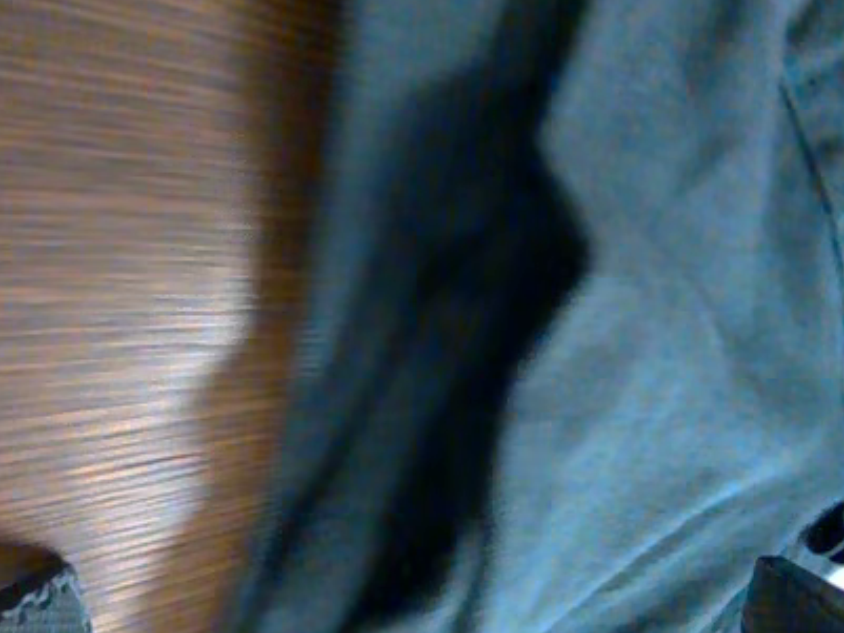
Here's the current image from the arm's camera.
### Project the fingertip-to-cloth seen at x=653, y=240 vector onto the approach axis: how long is it? Use a full sentence.
The cloth lies ahead of the gripper tips, along the gripper axis, by 0.046 metres.

### Move the jaws to point at the cloth: how far each way? Use a full sentence.
Aiming the tool tip at the cloth without moving forward requires 0.042 metres right and 0.037 metres up.

